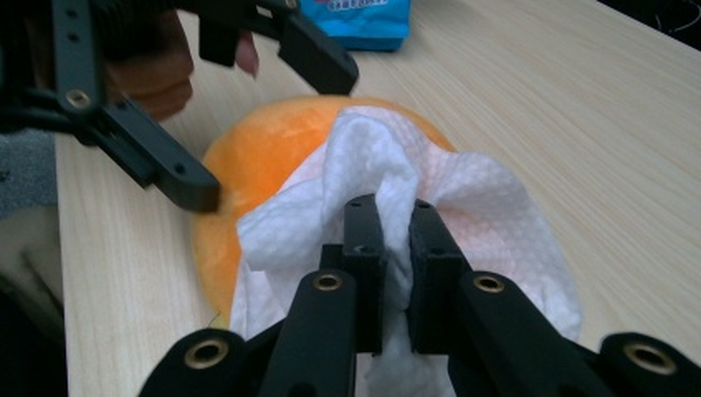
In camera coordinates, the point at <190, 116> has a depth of two hundred seventy-two millimetres.
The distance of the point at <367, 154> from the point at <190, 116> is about two hundred fourteen millimetres.
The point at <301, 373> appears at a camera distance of forty-eight millimetres.
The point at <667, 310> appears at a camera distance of one hundred ninety-five millimetres.
